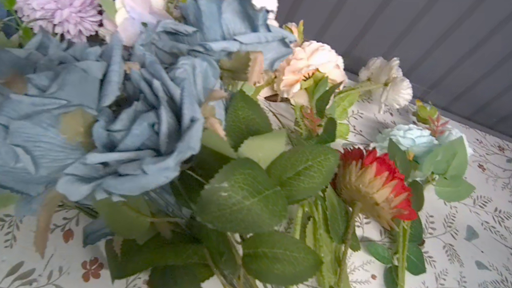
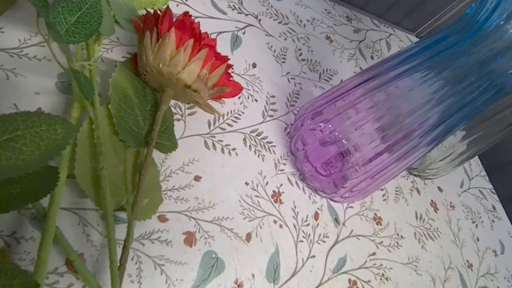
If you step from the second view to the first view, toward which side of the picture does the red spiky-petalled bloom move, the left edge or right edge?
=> right edge
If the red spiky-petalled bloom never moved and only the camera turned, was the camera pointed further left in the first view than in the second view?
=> yes
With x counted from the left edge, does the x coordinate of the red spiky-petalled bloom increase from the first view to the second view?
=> no
